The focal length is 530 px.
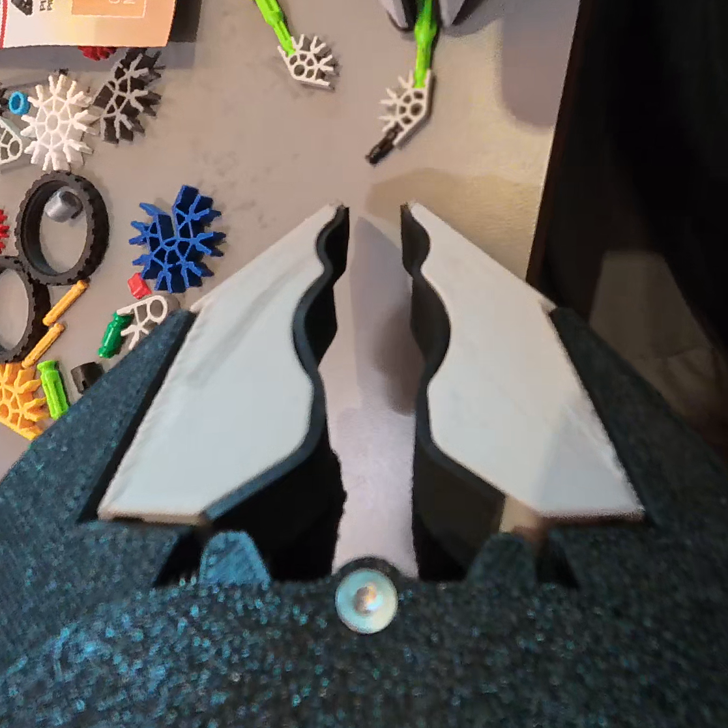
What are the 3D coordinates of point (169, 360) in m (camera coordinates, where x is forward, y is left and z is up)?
(0.087, 0.031, 0.002)

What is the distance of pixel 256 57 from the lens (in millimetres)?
161

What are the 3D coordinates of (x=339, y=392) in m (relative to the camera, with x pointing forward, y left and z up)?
(0.167, 0.008, -0.006)

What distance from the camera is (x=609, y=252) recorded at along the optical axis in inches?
8.45

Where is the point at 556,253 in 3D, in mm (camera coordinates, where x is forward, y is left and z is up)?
(224, -85, 51)

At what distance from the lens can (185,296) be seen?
0.611ft

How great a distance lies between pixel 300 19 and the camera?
15.3cm

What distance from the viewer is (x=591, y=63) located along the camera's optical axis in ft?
0.557

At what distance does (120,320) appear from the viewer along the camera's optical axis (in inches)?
7.62

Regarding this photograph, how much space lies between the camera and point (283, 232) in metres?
0.167

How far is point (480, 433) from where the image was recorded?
0.247 ft

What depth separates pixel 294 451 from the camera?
0.241 feet
